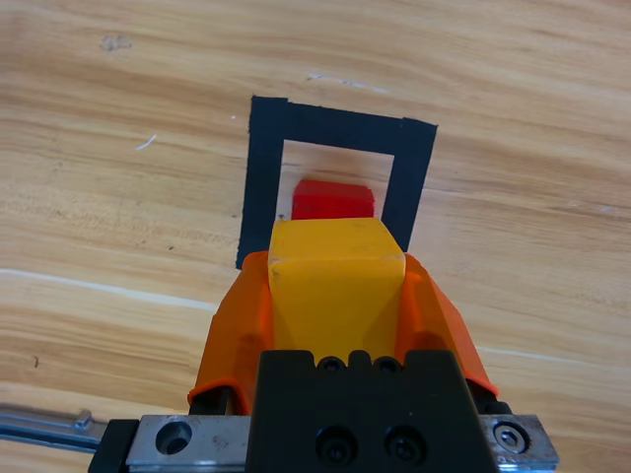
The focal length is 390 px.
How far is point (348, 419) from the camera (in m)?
0.07
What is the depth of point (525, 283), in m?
0.24
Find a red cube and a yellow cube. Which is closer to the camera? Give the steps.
Red cube: pixel (333, 200), depth: about 19.1 cm
Yellow cube: pixel (335, 286), depth: about 11.9 cm
Comparison: 11.9 < 19.1
Closer to the camera: yellow cube
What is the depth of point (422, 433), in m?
0.07
